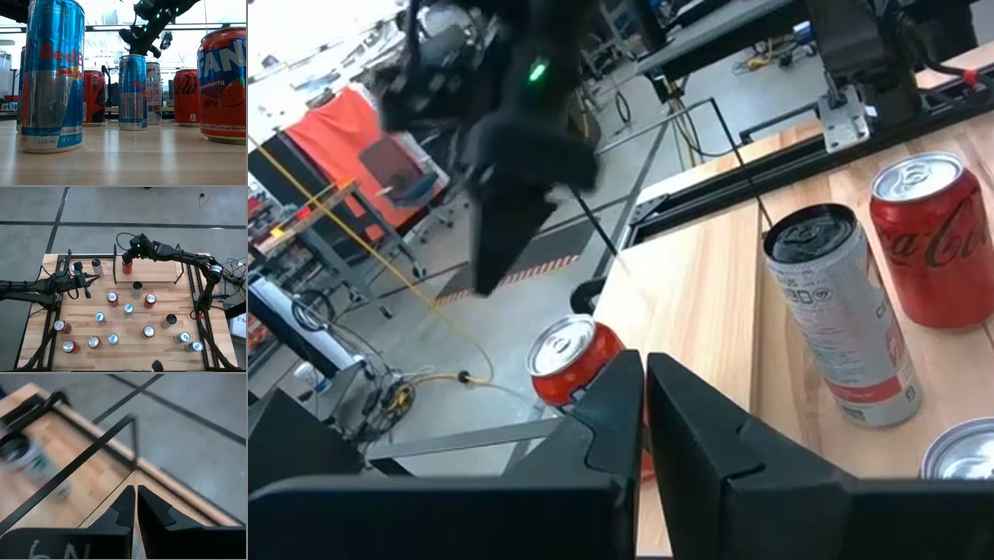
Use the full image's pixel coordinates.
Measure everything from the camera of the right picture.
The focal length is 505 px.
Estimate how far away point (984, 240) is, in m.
0.334
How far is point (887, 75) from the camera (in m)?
0.566
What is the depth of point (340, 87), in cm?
506.6
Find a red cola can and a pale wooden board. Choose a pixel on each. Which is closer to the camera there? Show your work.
Red cola can: pixel (936, 242), depth ≈ 33.0 cm
Pale wooden board: pixel (694, 296), depth ≈ 51.3 cm
Comparison: 33.0 < 51.3
Closer to the camera: red cola can
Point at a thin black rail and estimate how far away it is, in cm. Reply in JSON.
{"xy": [718, 193], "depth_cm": 72.2}
